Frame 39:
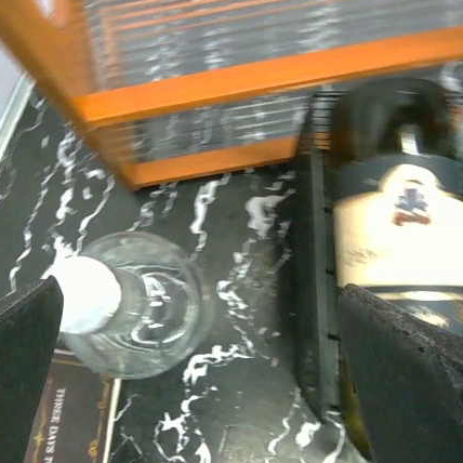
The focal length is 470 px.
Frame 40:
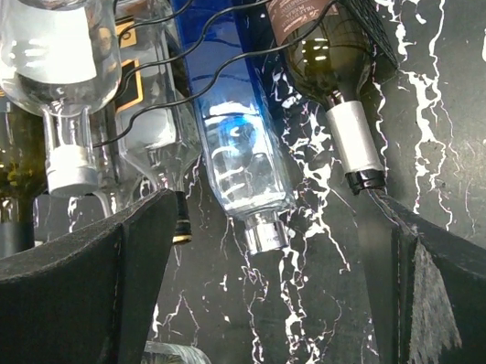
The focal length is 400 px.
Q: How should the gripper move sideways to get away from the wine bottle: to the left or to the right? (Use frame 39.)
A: left
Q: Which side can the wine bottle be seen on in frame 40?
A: left
